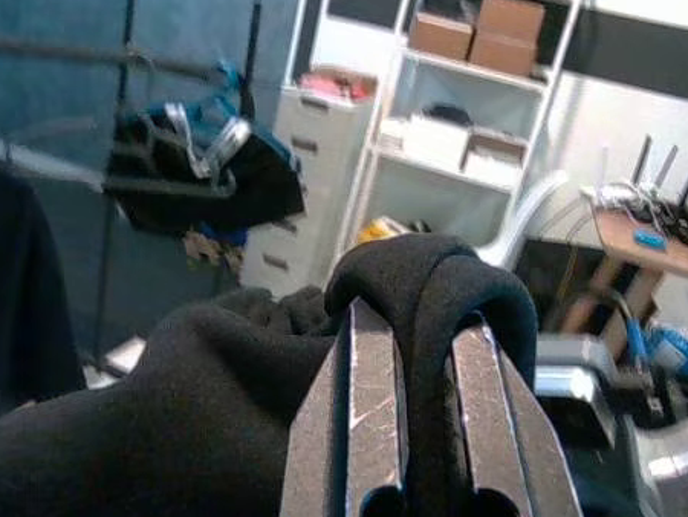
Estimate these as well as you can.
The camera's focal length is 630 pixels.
**Question:** In this picture, how far from the camera is the spot at pixel (470, 260), in meters?
**Answer:** 0.102m or so.

**Question:** I want to know how far the spot at pixel (402, 286) is from the camera. In meters, please.
**Answer:** About 0.094m from the camera.

**Question:** Based on this photo, what's the distance between the spot at pixel (251, 398) and the spot at pixel (103, 448), in meters?
**Answer:** It comes to 0.027m.

**Question:** what depth is the spot at pixel (251, 398) at
In meters, please.
**Answer:** Looks like 0.121m.

**Question:** The spot at pixel (519, 442) — depth, in meters?
**Answer:** About 0.074m from the camera.

**Question:** From where the camera stands, is the spot at pixel (447, 404) or the spot at pixel (103, 448) closer?
**Answer:** That would be the spot at pixel (447, 404).

**Question:** What depth does the camera see the spot at pixel (237, 204) at, in meters?
**Answer:** The depth is 0.996m.

